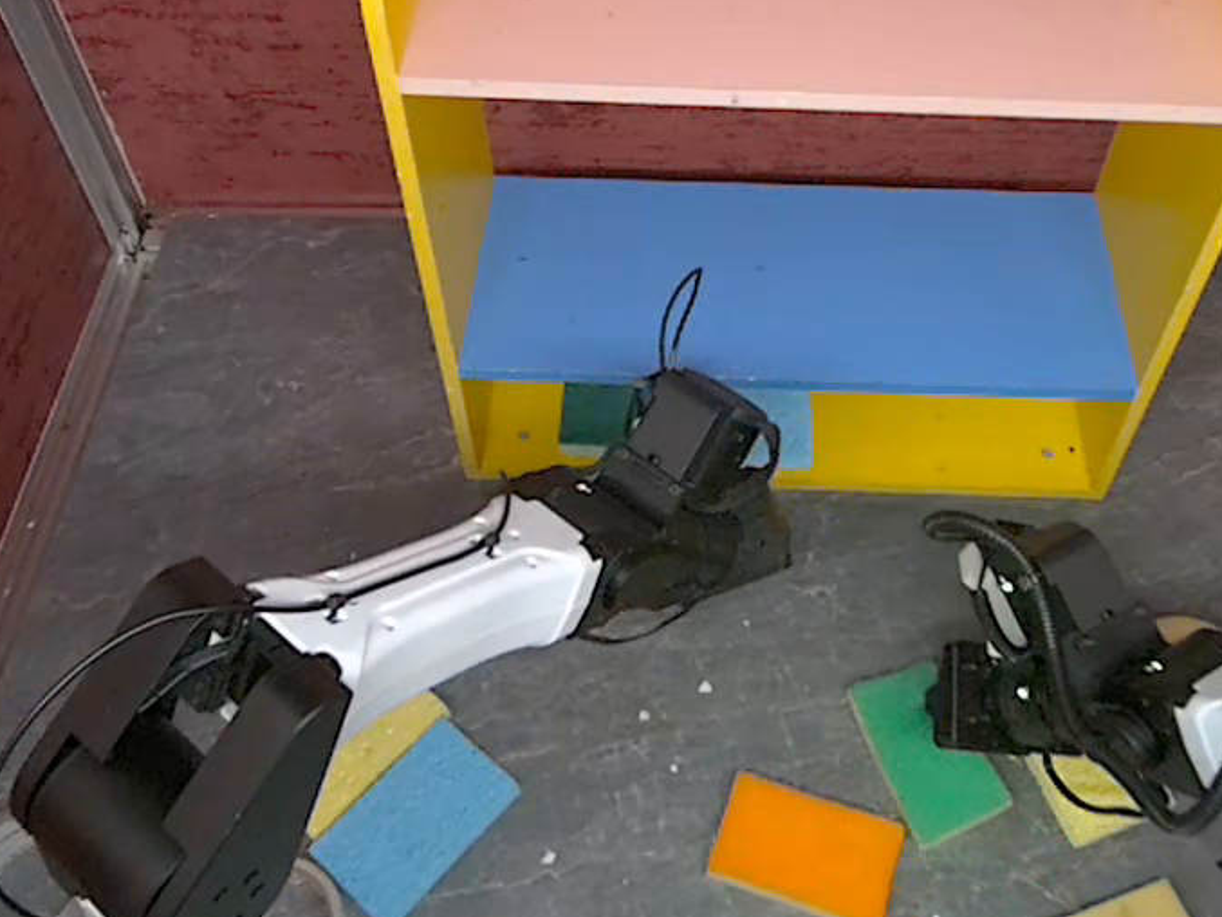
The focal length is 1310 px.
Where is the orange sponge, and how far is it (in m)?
(804, 851), 0.856 m
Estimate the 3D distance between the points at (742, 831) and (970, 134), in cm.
65.2
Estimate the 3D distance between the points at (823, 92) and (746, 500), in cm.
25.7
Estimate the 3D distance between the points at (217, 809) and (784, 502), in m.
0.626
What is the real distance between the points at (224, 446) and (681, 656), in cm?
42.0
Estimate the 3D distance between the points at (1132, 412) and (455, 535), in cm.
55.5
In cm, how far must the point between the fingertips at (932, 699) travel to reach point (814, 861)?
14.1
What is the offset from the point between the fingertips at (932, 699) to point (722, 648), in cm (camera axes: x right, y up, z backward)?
-14.7, 2.6, -4.2
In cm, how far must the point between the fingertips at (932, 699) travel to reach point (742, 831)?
16.4
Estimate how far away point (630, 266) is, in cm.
100.8
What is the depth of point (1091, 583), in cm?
72.8
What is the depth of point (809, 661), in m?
0.954
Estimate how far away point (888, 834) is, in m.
0.864
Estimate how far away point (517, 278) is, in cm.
100.2
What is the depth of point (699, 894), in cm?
84.8
